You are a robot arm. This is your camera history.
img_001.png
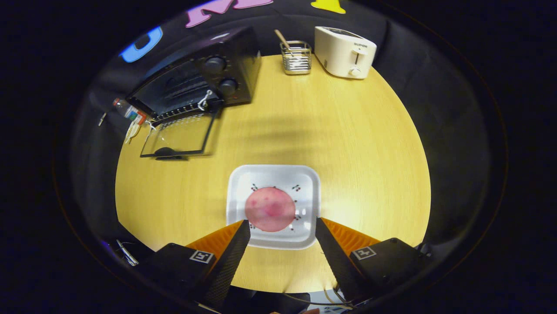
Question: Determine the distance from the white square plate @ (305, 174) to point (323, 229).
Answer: 13.0 cm

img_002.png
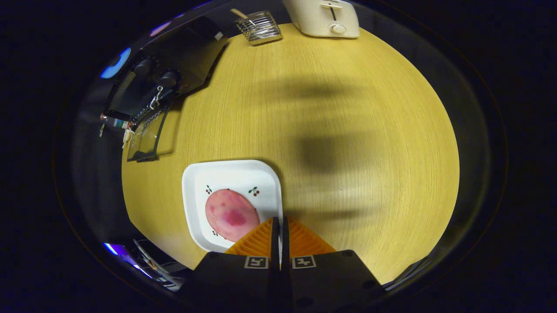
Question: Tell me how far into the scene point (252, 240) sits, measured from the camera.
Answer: 9.6 cm

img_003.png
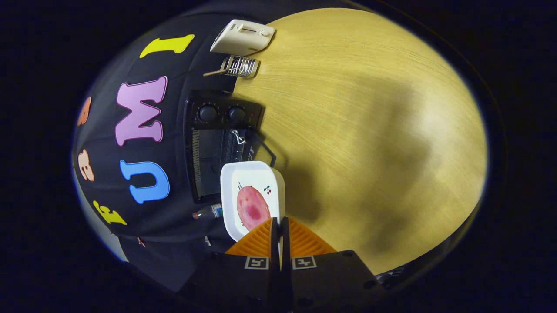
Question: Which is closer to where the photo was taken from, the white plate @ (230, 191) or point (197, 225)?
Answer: the white plate @ (230, 191)

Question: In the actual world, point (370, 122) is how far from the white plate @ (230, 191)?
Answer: 26.5 cm

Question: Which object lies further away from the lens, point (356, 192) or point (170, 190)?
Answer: point (170, 190)

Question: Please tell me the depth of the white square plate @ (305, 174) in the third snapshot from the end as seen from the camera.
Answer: 23.9 cm

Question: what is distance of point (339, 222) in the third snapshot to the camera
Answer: 23.0 cm

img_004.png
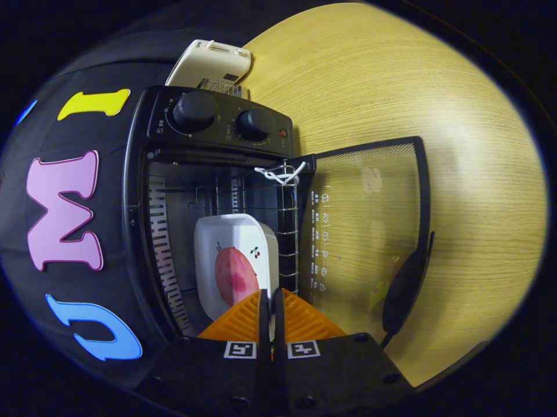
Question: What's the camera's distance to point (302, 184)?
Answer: 21.3 cm

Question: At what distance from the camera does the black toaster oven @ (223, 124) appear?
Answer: 14.9 cm

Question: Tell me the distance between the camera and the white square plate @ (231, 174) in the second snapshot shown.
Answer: 17.3 cm

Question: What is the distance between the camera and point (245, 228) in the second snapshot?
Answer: 15.7 cm

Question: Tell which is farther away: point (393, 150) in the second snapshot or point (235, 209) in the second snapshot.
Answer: point (235, 209) in the second snapshot

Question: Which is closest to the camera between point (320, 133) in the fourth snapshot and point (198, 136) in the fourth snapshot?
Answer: point (198, 136) in the fourth snapshot

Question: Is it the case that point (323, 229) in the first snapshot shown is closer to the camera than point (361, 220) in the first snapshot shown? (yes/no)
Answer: yes

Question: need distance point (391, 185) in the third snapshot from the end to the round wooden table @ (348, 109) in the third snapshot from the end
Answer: 11.4 cm

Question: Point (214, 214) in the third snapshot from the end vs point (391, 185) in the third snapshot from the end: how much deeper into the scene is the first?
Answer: 4.4 cm

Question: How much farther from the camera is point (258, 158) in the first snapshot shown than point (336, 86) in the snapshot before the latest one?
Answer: 7.1 cm

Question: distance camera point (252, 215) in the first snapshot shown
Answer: 22.8 cm

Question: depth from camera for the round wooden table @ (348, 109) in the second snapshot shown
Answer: 14.2 cm

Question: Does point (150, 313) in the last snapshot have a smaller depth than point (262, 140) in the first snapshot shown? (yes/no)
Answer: yes

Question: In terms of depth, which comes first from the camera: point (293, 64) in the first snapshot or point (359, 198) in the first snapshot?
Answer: point (359, 198) in the first snapshot

